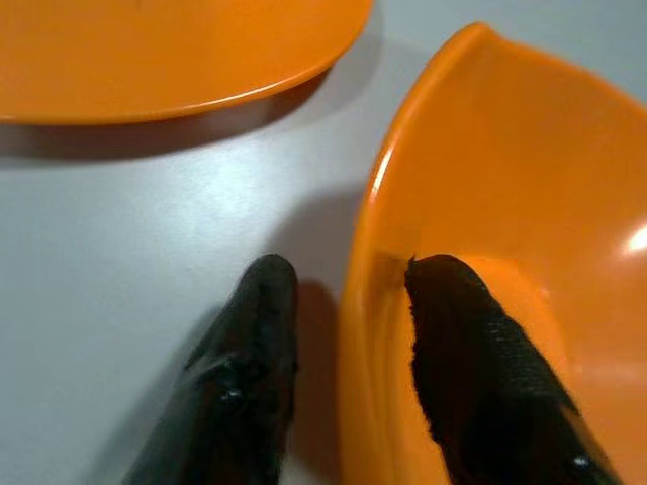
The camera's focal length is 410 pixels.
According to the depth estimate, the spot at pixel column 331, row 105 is 13.6 centimeters from the camera.
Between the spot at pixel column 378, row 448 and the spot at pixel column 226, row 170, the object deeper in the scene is the spot at pixel column 226, row 170.
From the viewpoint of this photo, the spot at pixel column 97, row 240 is 10.3 centimeters away.
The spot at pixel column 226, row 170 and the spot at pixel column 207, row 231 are 2.1 centimeters apart.
